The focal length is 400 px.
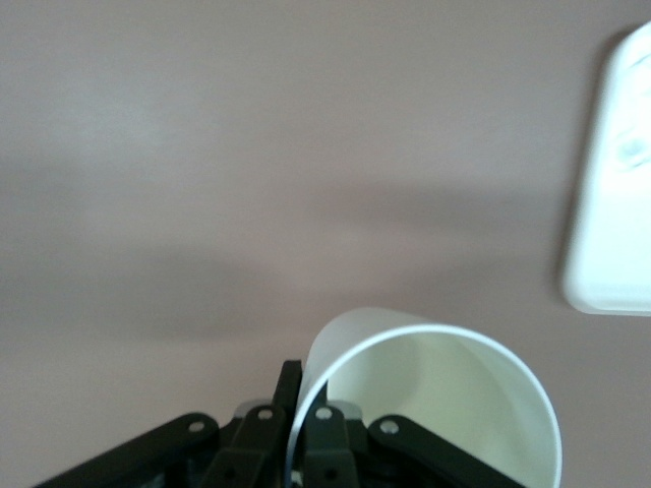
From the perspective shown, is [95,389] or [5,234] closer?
[5,234]

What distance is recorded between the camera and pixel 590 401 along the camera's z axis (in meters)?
0.358

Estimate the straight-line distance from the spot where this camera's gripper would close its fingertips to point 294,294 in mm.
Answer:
150

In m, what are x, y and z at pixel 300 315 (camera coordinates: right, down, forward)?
(-0.022, 0.054, 0.316)

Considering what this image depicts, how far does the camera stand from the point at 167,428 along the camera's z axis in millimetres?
112

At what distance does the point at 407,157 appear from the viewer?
29.8 centimetres

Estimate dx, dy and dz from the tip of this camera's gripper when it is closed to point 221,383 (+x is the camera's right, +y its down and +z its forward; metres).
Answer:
(-0.077, 0.048, 0.157)

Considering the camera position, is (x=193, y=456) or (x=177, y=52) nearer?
(x=193, y=456)

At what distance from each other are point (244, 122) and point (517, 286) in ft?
0.832

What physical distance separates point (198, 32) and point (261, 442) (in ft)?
0.875

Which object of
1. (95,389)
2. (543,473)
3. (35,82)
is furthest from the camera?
(95,389)

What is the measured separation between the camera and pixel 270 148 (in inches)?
11.31

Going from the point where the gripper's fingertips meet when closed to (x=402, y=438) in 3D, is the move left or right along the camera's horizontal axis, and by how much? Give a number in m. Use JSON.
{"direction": "right", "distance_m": 0.030}

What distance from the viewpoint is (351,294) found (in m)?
0.316

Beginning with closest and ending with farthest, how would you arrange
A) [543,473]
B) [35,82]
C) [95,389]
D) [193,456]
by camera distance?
[193,456], [543,473], [35,82], [95,389]

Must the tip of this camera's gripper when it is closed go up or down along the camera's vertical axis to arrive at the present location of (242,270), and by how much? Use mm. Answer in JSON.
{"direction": "up", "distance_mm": 45}

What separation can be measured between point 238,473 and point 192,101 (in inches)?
10.01

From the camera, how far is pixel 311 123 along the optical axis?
286 mm

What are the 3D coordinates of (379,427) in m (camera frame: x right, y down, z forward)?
(0.014, 0.051, 0.111)

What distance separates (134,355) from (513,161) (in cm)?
33.4

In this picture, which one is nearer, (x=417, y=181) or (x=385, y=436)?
(x=385, y=436)

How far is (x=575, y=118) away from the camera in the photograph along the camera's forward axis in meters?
0.303

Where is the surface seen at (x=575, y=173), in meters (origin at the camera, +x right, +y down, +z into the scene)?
(0.197, -0.060, 0.312)

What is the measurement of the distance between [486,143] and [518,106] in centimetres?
3.6

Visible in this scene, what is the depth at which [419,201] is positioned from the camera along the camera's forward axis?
305 millimetres

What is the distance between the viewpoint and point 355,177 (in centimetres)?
29.7

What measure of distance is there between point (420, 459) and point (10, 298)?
325mm
